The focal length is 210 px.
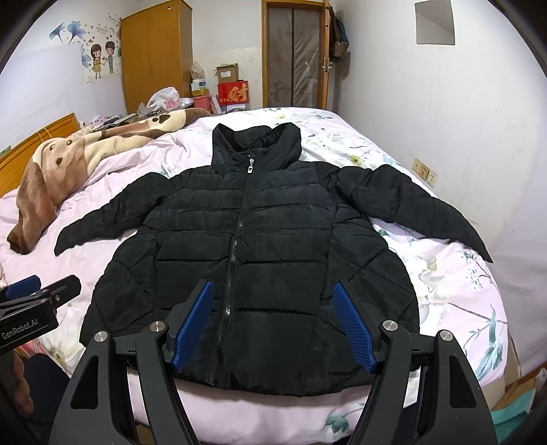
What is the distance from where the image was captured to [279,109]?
120.8 centimetres

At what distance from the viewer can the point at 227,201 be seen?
1.468ft

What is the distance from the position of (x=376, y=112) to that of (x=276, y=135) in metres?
1.536

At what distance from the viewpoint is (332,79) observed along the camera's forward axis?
229.6 cm

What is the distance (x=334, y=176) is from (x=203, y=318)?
18.13 inches

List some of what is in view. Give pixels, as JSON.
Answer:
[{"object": "white wall", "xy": [461, 136]}]

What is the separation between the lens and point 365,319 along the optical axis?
0.077 metres

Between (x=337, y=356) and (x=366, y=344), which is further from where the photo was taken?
(x=337, y=356)

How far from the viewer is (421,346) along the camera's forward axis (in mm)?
61

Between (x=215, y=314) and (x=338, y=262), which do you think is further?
(x=338, y=262)

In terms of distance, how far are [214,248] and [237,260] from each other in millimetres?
48

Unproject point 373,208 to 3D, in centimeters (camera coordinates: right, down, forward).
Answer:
(19.7, -4.2, 37.1)

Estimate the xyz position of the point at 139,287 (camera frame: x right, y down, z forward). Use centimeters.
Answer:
(-20.7, 9.0, 27.6)

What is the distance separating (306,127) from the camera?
861 mm

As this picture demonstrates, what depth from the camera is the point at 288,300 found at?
0.851ft

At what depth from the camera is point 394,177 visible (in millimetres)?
395

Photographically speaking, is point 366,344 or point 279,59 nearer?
point 366,344

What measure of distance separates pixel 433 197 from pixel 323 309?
0.385 metres
